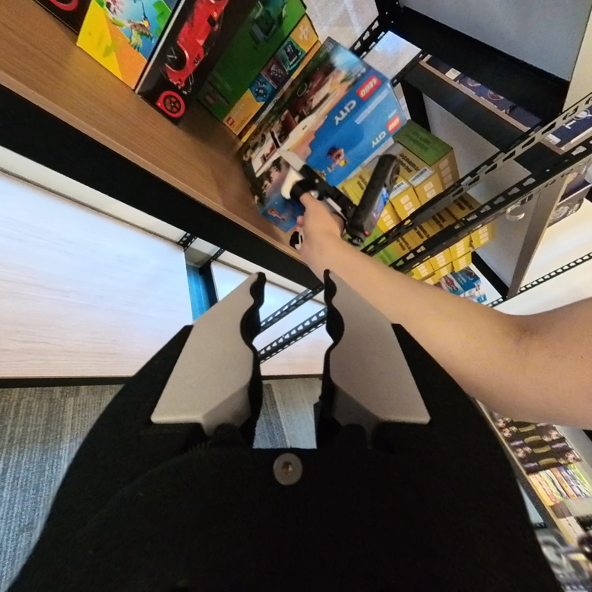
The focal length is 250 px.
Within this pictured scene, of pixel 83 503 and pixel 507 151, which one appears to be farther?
pixel 507 151

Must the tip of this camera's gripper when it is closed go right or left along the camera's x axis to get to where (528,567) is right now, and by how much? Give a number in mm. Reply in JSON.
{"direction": "right", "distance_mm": 39}

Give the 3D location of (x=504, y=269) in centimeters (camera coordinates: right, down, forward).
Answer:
(102.8, -12.8, 122.4)

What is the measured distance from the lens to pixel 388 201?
0.805 meters

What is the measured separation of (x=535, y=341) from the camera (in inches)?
7.89

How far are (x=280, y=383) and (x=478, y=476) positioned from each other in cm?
129.2

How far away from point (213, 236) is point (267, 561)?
15.12 inches

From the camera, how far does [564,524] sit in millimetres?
1566

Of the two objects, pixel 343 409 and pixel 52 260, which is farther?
pixel 52 260

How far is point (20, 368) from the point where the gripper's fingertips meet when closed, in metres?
0.705

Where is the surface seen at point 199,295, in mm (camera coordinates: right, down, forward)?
(-457, -2, 1181)

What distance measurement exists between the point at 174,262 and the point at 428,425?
3.688 ft

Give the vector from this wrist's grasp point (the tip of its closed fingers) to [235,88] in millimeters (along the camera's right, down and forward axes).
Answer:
(-131, -435, 385)

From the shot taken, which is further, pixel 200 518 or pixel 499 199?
pixel 499 199

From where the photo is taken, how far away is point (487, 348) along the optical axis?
0.702ft

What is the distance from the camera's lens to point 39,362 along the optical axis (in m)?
0.549

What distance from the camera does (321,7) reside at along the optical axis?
65.1 centimetres

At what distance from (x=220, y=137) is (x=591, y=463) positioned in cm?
295.0

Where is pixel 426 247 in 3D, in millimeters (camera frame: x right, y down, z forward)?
(338, -126, 641)

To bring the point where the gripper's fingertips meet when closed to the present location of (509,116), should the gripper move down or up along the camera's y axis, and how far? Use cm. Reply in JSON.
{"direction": "up", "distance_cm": 45.0}

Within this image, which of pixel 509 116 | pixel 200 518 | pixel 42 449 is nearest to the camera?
pixel 200 518

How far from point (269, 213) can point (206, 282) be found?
87.8cm

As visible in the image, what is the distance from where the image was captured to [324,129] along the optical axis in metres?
0.378

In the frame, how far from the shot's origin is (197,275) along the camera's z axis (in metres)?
1.245

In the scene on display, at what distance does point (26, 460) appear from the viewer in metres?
0.522

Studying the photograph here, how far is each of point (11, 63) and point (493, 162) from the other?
661mm

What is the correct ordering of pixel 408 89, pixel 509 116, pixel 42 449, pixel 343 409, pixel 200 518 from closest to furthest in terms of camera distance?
pixel 200 518 → pixel 343 409 → pixel 42 449 → pixel 509 116 → pixel 408 89
